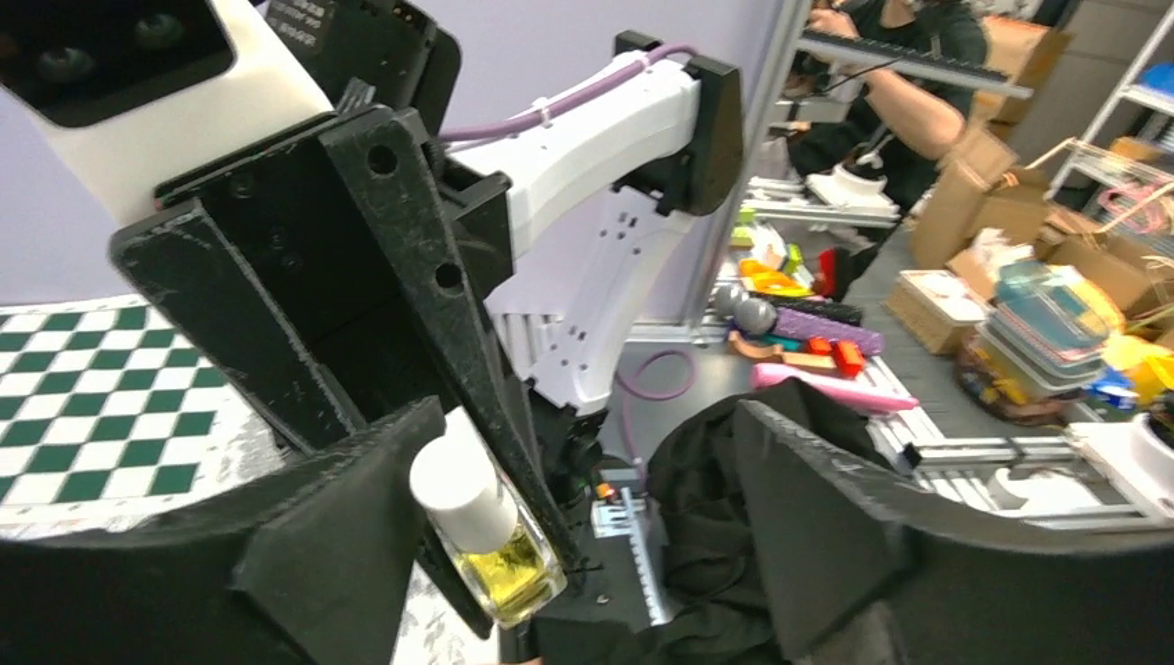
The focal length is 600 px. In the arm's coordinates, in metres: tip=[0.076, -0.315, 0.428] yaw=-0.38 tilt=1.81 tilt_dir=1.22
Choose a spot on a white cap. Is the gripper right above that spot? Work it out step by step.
White cap: at (463, 495)
Where the gripper would land: below the picture
Error right in the picture ≈ -0.024 m
Error up in the picture ≈ -0.035 m (as if seen from straight overhead; perspective puts the point's pixel above the landing spot)
Picture right, in the arm's axes = (cos(yaw), sin(yaw)) = (cos(-0.38), sin(-0.38)) = (0.929, -0.371)
Picture up, in the arm's axes = (-sin(yaw), cos(yaw)) = (0.371, 0.929)
Move = error right × picture right + error up × picture up = -0.024 × (0.929, -0.371) + (-0.035) × (0.371, 0.929) = (-0.035, -0.024) m
New position = tip + move = (0.076, -0.315) + (-0.035, -0.024) = (0.041, -0.339) m
Length of the move = √((-0.035)² + (-0.024)²) = 0.042 m
Lined up (within 0.02 m)? 0.042 ≥ 0.02, so no
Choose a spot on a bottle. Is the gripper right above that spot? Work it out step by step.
Bottle: at (494, 541)
Where the gripper would land: below the picture
Error right in the picture ≈ -0.017 m
Error up in the picture ≈ -0.030 m (as if seen from straight overhead; perspective puts the point's pixel above the landing spot)
Picture right, in the arm's axes = (cos(yaw), sin(yaw)) = (cos(-0.38), sin(-0.38)) = (0.929, -0.371)
Picture up, in the arm's axes = (-sin(yaw), cos(yaw)) = (0.371, 0.929)
Move = error right × picture right + error up × picture up = -0.017 × (0.929, -0.371) + (-0.030) × (0.371, 0.929) = (-0.027, -0.022) m
New position = tip + move = (0.076, -0.315) + (-0.027, -0.022) = (0.049, -0.337) m
Length of the move = √((-0.027)² + (-0.022)²) = 0.035 m
Lined up (within 0.02 m)? 0.035 ≥ 0.02, so no
